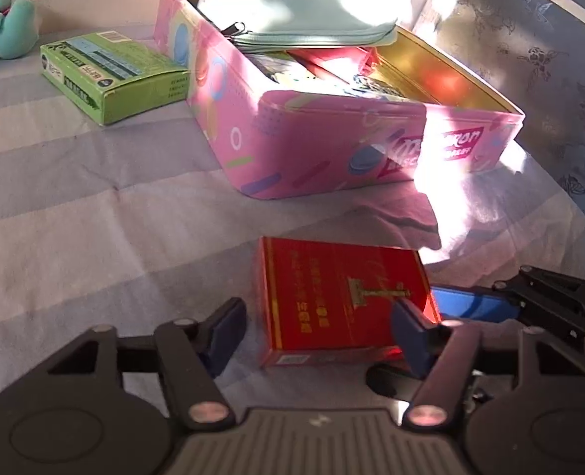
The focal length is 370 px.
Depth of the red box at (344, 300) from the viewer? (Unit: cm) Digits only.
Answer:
16.0
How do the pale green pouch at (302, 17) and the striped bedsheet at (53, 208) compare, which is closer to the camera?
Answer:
striped bedsheet
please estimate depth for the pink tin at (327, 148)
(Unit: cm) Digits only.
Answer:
20.9
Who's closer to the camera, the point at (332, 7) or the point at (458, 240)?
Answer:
point at (458, 240)
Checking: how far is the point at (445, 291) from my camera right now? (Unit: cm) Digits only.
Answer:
19.5
